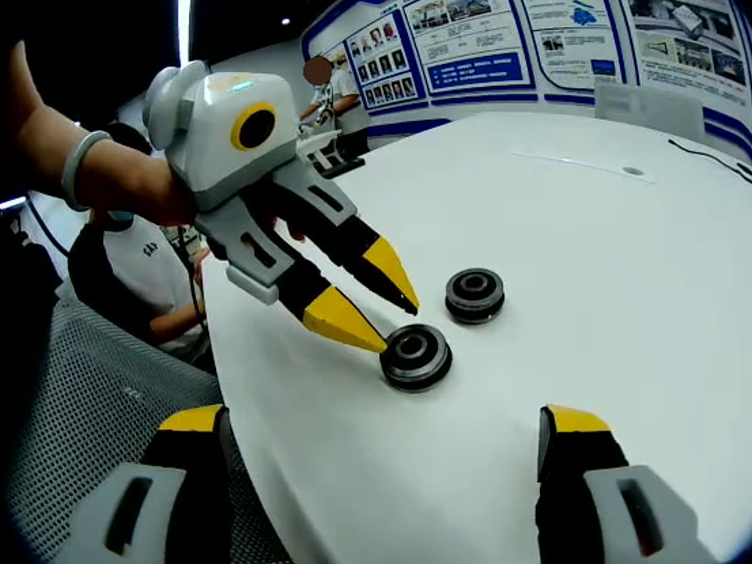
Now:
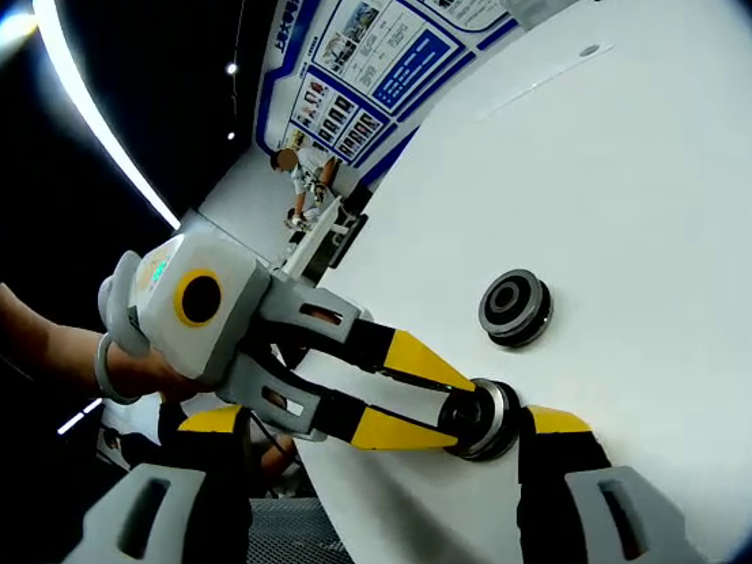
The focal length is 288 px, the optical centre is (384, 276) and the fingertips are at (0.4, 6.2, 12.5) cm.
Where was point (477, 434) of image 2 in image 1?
[406, 363]
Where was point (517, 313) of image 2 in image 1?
[476, 298]
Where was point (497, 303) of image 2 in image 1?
[466, 283]
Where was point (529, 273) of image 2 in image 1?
[499, 279]
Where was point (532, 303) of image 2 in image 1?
[493, 298]
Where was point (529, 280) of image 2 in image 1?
[497, 284]
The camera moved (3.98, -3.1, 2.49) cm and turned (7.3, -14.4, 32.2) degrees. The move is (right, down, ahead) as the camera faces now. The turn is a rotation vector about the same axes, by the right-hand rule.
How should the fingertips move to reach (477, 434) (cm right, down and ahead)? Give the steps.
Match in image 1: (406, 363)
Lens distortion: too large to triangulate
Depth: about 11.0 cm
Right of the camera: about 4.1 cm
Down from the camera: about 7.0 cm
Offset = (right, down, depth) - fingertips = (4.1, 7.0, 11.0) - (0.4, 6.2, 12.5) = (3.7, 0.8, -1.5) cm
If I closed now, would that point be between the fingertips? maybe
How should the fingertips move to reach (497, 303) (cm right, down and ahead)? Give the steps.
Match in image 1: (466, 283)
Lens distortion: small
Corrected for the turn = (466, 283) rotated by (-7.3, 14.4, -32.2) degrees = (549, 249)
Disparity in y = 249 - 303 = -54 px
Pixels from centre = 249 - 276 = -27 px
Depth = (focal length * move down - pixels from centre * move ahead) / disparity = (288 * (-3.1) - (-27) * 2.49) / (-54) = (-892.8 - (-67.23)) / (-54) = -825.57 / (-54) = 15.3 cm
Right of the camera: about 6.3 cm
Down from the camera: about 1.5 cm
Offset = (right, down, depth) - fingertips = (6.3, 1.5, 15.3) - (0.4, 6.2, 12.5) = (5.9, -4.7, 2.8) cm
If I closed now, would that point be between the fingertips? no
